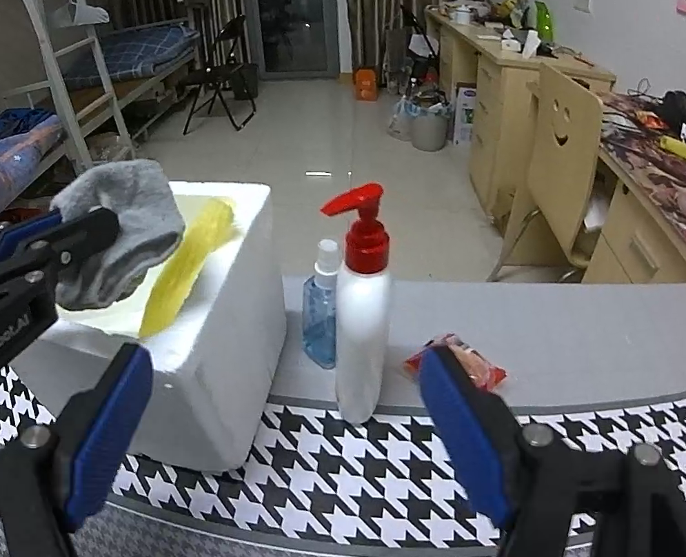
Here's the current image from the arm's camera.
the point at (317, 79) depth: 3.59 metres
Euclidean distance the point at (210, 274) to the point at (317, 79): 3.82 metres
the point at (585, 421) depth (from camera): 0.33 metres
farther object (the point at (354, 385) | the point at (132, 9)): the point at (132, 9)
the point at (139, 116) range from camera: 2.64 metres
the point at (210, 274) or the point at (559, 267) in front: the point at (210, 274)
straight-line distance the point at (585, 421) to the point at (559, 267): 1.42 metres
